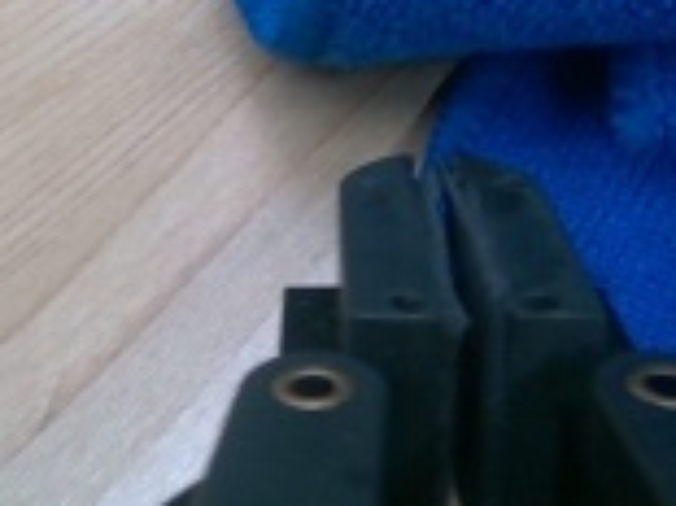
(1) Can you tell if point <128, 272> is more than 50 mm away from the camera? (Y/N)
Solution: Y
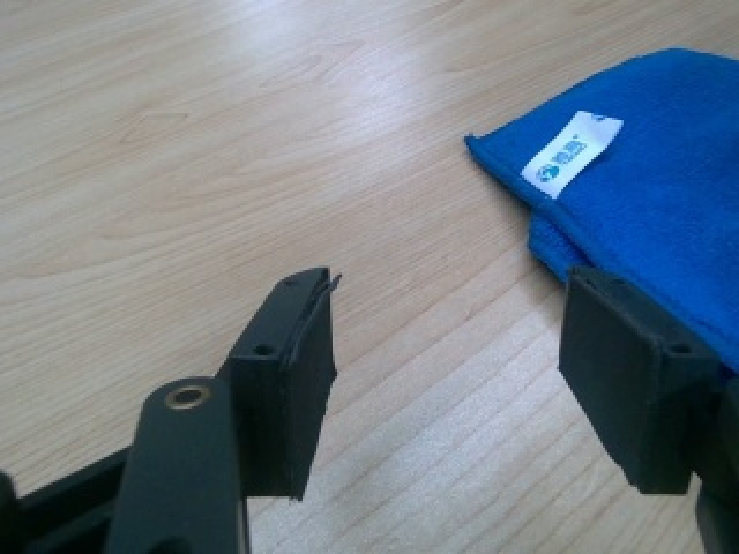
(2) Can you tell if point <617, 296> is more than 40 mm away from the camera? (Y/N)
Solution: Y
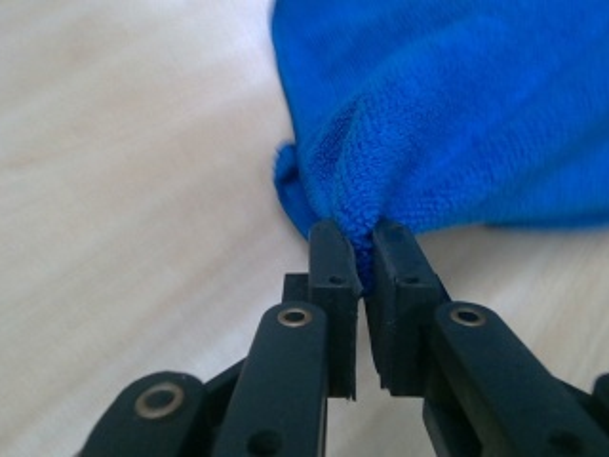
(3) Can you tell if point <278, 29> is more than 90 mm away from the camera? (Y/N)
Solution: Y
